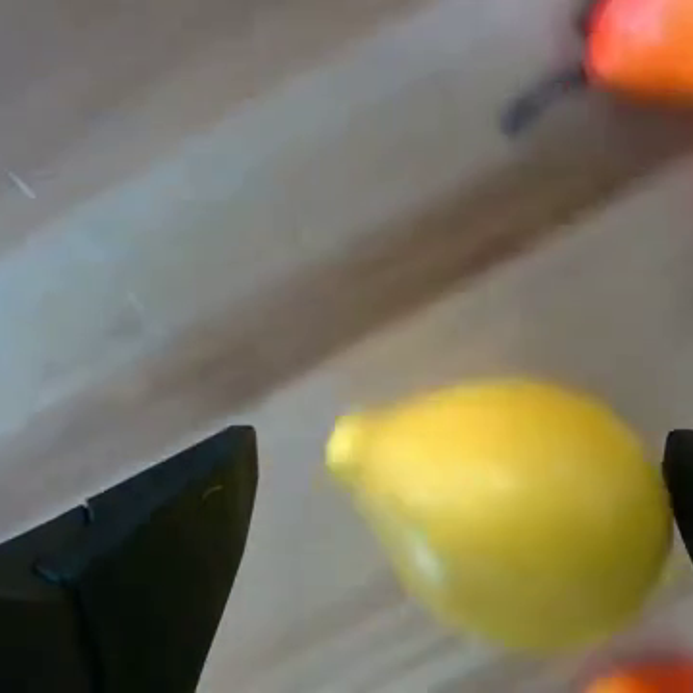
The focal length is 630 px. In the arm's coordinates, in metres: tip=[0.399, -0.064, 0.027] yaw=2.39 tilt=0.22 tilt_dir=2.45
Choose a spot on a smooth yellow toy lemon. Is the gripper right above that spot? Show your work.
Smooth yellow toy lemon: at (497, 472)
Spot straight below the gripper: (458, 459)
Error right in the image ≈ -0.001 m
Error up in the image ≈ 0.009 m, ignoring height (the point only appears below the landing spot because of the viewpoint)
Image right, in the arm's axes = (cos(yaw), sin(yaw)) = (cos(2.39), sin(2.39)) = (-0.731, 0.683)
Image up, in the arm's axes = (-sin(yaw), cos(yaw)) = (-0.683, -0.731)
Move = error right × image right + error up × image up = -0.001 × (-0.731, 0.683) + 0.009 × (-0.683, -0.731) = (-0.005, -0.007) m
New position = tip + move = (0.399, -0.064) + (-0.005, -0.007) = (0.394, -0.071) m
Distance to move = √((-0.005)² + (-0.007)²) = 0.009 m
Lined up (within 0.02 m)? 0.009 < 0.02, so yes
